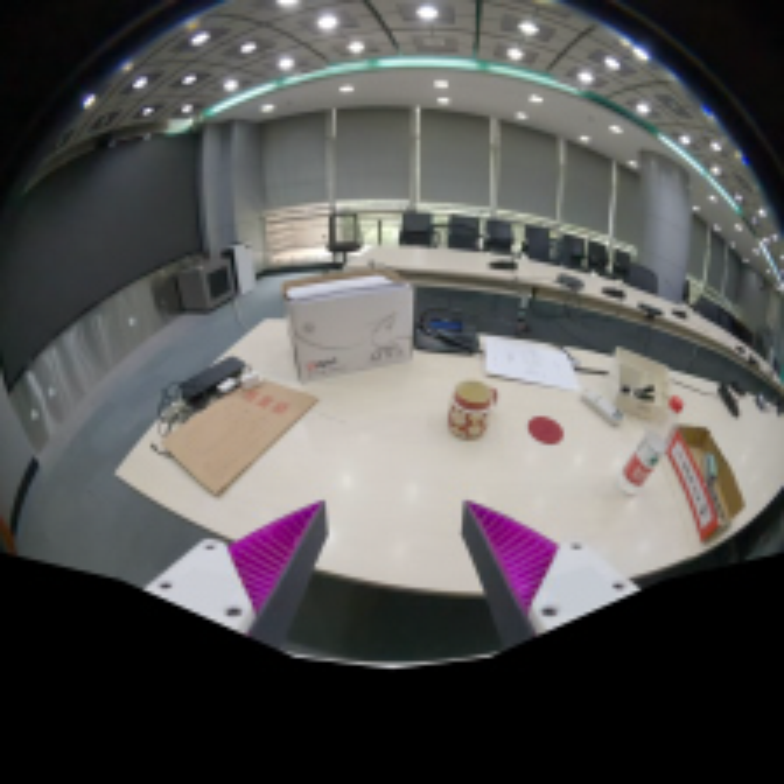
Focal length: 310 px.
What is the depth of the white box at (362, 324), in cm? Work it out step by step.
Real span ~ 30.3 cm
Endpoints: (293, 334), (411, 317)
Apparent span = sqrt((411 - 293)**2 + (334 - 317)**2) = 119 px
Depth = focal length * real span / apparent span = 310 * 30.3 / 119 = 78.9 cm
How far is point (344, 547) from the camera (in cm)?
41.6
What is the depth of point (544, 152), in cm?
363.8
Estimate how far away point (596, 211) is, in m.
4.12
